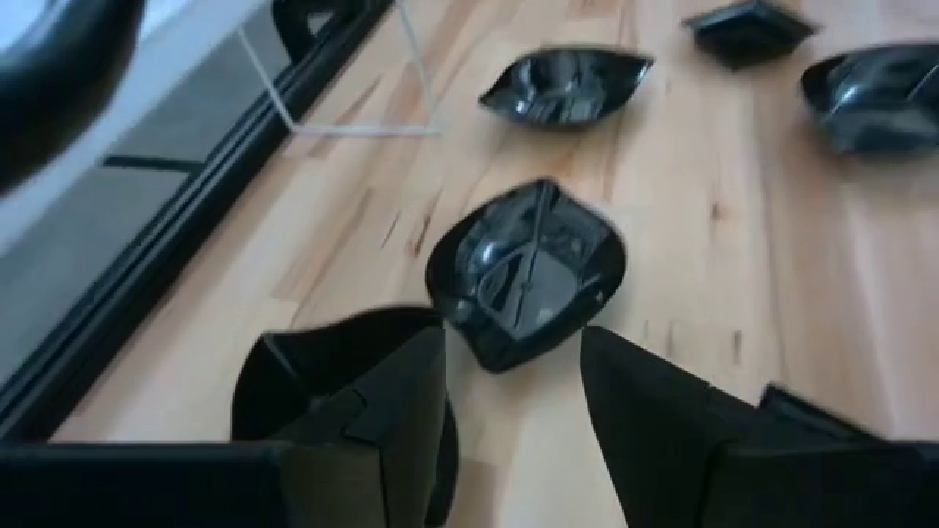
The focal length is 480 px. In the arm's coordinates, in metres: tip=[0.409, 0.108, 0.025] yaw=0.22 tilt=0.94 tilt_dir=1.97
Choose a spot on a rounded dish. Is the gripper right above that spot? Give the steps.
Rounded dish: pixel (525, 272)
Spot straight below the gripper: (558, 443)
Gap right in the image: about -0.006 m
Gap up in the image: about 0.071 m
Image right, in the arm's axes = (cos(yaw), sin(yaw)) = (cos(0.22), sin(0.22)) = (0.976, 0.218)
Image up, in the arm's axes = (-sin(yaw), cos(yaw)) = (-0.218, 0.976)
Move = gap right * image right + gap up * image up = -0.006 * (0.976, 0.218) + 0.071 * (-0.218, 0.976) = (-0.021, 0.068) m
Goal = tip + move = (0.409, 0.108) + (-0.021, 0.068) = (0.388, 0.176) m
Distance to move = sqrt((-0.021)^2 + 0.068^2) = 0.071 m
Lined up (within 0.02 m)? 0.071 >= 0.02, so no
